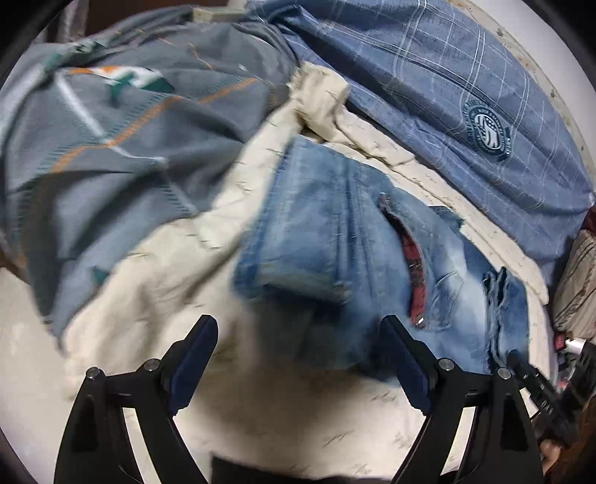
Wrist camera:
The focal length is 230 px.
extra depth of pixel (219, 154) over pixel (203, 286) - 2.8 centimetres
camera depth of the jeans at pixel (335, 242) - 14.4 centimetres
pixel (428, 385) depth estimate - 6.1 centimetres
nearer of pixel (374, 92) and pixel (463, 344) - pixel (463, 344)
Euclidean the jeans at pixel (335, 242)–pixel (203, 286) - 10.2 centimetres
camera depth of pixel (344, 122) - 32.0 centimetres
